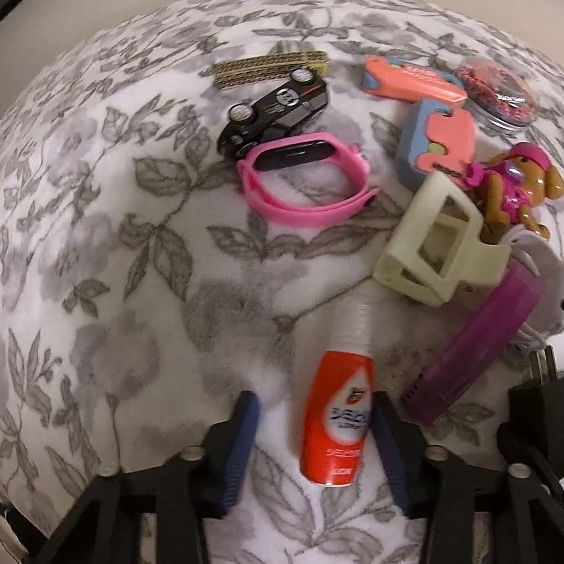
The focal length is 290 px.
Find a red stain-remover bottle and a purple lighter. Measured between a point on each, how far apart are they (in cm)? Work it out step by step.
Red stain-remover bottle: at (337, 408), depth: about 10.6 cm
Purple lighter: at (474, 348), depth: about 10.8 cm
Difference in the image plane: about 6.2 cm
Depth difference = 10.8 - 10.6 = 0.2 cm
Straight-line distance = sqrt(difference in the image plane^2 + depth difference^2) = sqrt(6.2^2 + 0.2^2) = 6.2 cm
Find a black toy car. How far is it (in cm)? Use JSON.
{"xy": [279, 114], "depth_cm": 11.8}
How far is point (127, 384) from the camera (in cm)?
12.5
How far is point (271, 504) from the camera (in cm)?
11.7
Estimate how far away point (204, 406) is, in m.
0.124
